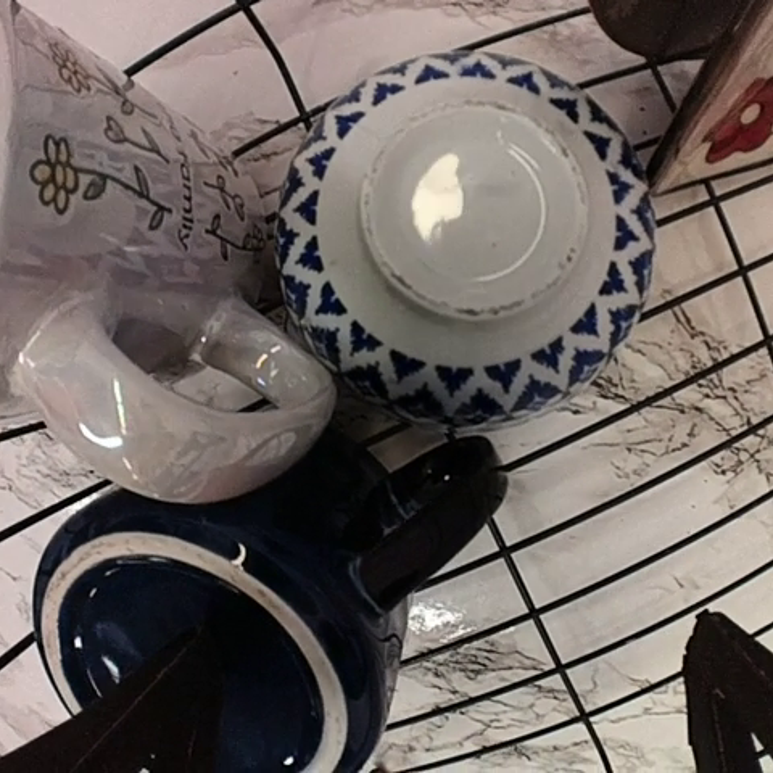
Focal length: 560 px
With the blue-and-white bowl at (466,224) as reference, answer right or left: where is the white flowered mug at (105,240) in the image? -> left
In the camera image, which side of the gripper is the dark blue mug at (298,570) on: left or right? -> left
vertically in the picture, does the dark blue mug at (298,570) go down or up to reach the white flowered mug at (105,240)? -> up
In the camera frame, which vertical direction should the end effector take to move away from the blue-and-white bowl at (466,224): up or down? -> down
